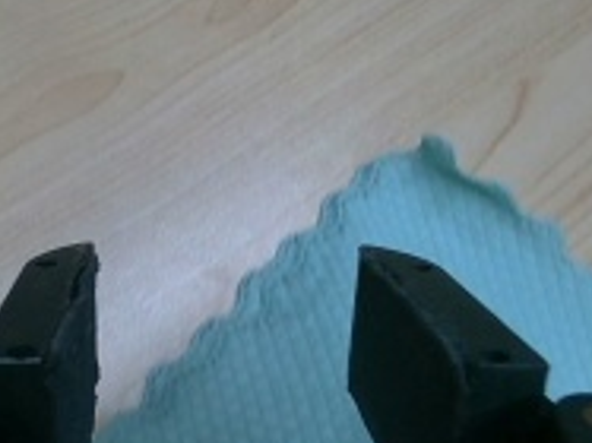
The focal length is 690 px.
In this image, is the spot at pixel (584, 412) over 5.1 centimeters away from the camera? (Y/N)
Y
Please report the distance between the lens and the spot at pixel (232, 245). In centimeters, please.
Roughly 14.8 centimeters from the viewpoint.
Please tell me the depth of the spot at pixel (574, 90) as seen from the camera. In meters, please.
I'd estimate 0.195 meters.
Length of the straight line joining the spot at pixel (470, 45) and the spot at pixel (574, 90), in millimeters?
I'd say 28 millimeters.
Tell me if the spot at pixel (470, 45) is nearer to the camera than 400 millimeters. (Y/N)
Y
